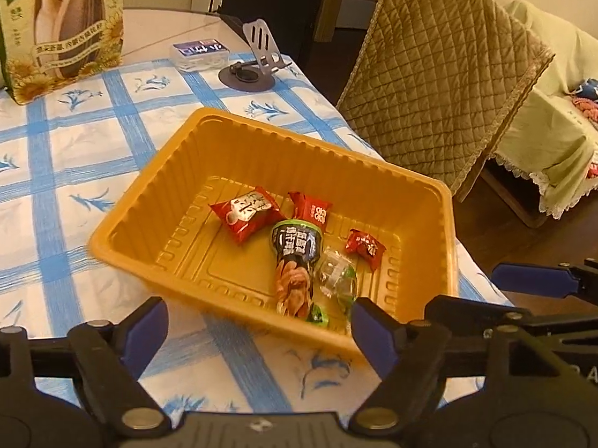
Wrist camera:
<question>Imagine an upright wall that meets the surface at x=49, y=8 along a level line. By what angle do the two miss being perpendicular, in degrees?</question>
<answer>89</answer>
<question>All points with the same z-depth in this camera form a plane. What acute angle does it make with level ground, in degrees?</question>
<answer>44</answer>
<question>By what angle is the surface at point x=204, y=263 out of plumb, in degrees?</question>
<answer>89</answer>
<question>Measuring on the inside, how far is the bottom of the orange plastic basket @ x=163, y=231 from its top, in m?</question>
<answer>0.065</answer>
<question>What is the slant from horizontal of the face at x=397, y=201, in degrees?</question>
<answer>76</answer>
